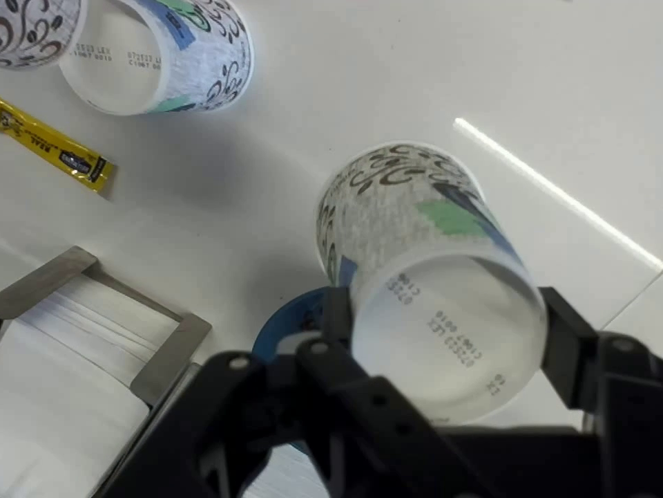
<question>Camera distance of the surface at (x=88, y=232)? Measure in millimeters. Roughly is fine.</question>
<answer>453</answer>
<question>Tell me which of the surface at (x=228, y=152) and the surface at (x=37, y=52) sits nearer to the lens.</question>
<answer>surface at (x=37, y=52)</answer>
<question>Work out which of the surface at (x=534, y=249) and the surface at (x=498, y=355) is closer to the camera.</question>
<answer>surface at (x=498, y=355)</answer>
<question>How far is the surface at (x=245, y=373) from where the picture was taken? Measure in millimeters. Roughly is fine.</question>
<answer>111</answer>
